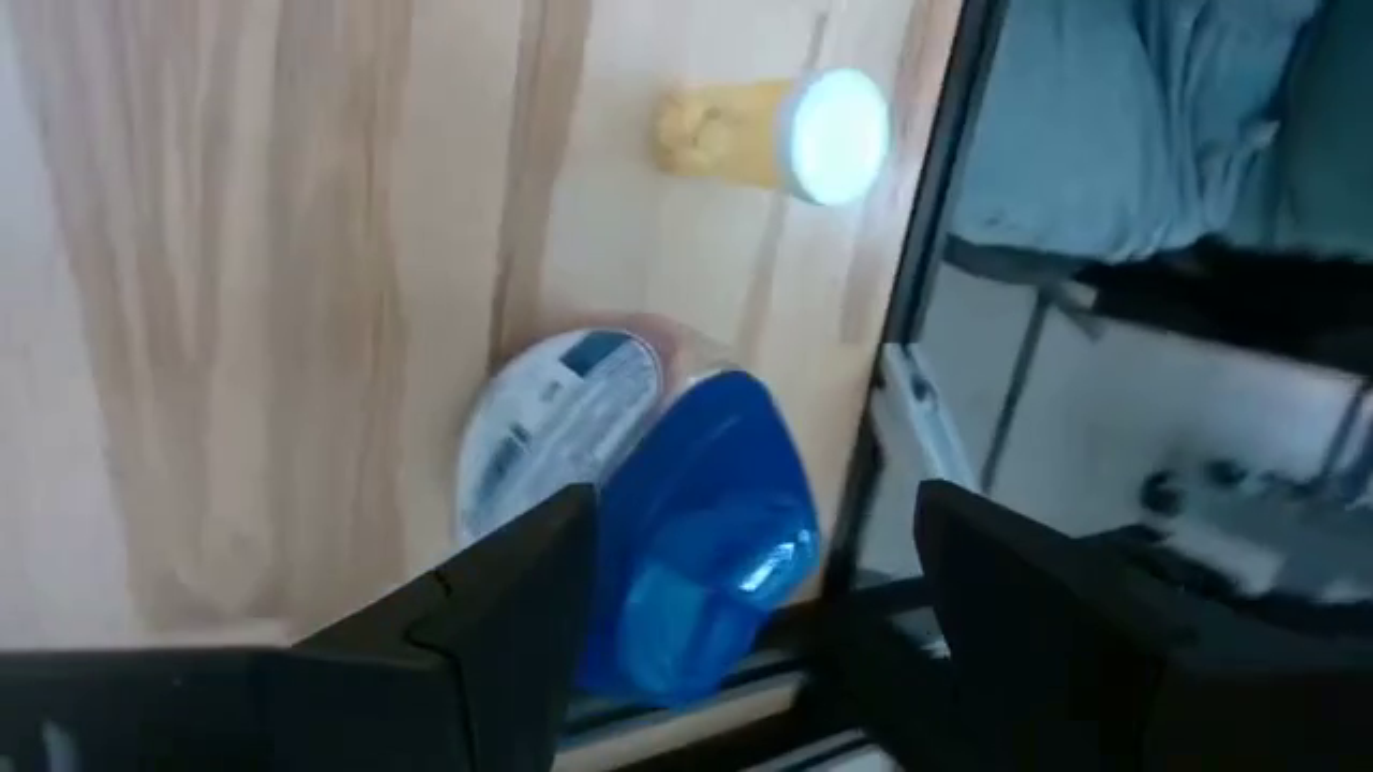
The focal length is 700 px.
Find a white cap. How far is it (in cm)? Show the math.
Pixel: (831, 121)
Opposite edges: (833, 71), (833, 204)
Span in pixels = 204 - 71 = 133 px
True span ~ 2.5 cm
Distance = focal length * true span / span in pixels = 700 * 2.5 / 133 = 13.2 cm
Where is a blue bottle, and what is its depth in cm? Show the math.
Pixel: (709, 556)
Opposite edges: (583, 684), (785, 431)
Span in pixels = sqrt((785 - 583)**2 + (684 - 431)**2) = 324 px
True span ~ 5.7 cm
Distance = focal length * true span / span in pixels = 700 * 5.7 / 324 = 12.3 cm
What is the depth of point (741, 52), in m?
0.187
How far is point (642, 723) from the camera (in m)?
0.235
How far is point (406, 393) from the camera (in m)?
0.169
